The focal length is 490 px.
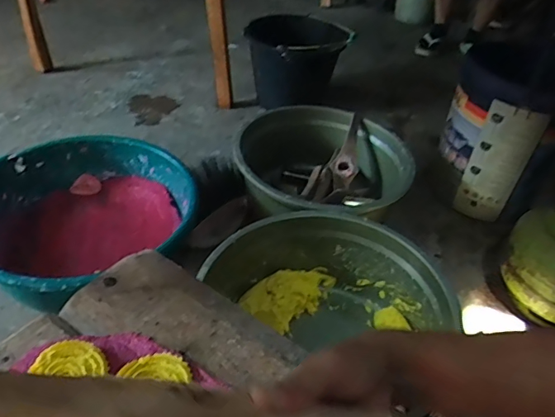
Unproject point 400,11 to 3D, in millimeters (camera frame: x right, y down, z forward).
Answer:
(544, -870, 2143)

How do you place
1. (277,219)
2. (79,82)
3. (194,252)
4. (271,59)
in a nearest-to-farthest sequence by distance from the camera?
(277,219) → (194,252) → (271,59) → (79,82)

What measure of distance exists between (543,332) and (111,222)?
0.859 metres

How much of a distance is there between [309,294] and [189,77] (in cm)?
105.4

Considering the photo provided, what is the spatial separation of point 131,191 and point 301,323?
0.483 meters

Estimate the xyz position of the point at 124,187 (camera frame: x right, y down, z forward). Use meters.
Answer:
(-0.346, -0.047, 1.109)

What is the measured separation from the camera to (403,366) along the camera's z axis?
0.348 m

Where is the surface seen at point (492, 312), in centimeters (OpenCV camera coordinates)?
(44.8, 21.7, 101.8)

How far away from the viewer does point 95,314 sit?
1.838 ft

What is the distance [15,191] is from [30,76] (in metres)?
0.796

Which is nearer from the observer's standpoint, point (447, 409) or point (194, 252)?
point (447, 409)

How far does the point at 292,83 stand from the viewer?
1.477 metres

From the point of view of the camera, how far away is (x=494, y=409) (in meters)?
0.359

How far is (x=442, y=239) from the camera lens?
1.201 meters

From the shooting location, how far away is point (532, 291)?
0.945 meters

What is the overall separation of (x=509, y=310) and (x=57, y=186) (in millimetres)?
1012

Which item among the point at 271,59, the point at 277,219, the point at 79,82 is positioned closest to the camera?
the point at 277,219

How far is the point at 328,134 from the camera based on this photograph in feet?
4.168

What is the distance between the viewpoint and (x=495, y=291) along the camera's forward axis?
3.401 ft

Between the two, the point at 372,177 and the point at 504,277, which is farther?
the point at 372,177

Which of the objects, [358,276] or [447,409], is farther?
[358,276]

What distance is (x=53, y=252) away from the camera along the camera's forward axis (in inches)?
38.93

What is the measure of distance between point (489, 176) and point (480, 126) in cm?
15.2
